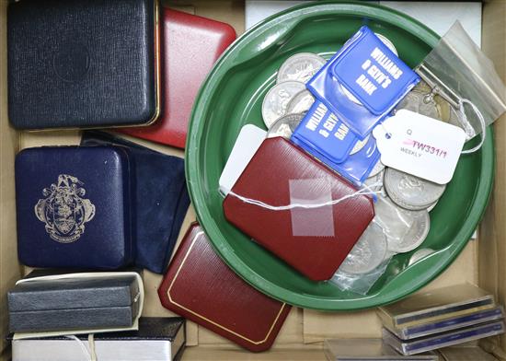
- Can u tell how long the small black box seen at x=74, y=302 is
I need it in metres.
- About 0.08 m.
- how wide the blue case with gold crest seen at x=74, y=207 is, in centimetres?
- Approximately 8 cm.
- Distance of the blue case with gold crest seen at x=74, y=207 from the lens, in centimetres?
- That's 53 cm.
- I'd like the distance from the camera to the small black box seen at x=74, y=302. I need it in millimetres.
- Roughly 507 mm from the viewpoint.
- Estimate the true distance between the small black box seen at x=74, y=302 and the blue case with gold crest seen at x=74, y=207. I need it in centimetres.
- They're about 6 cm apart.
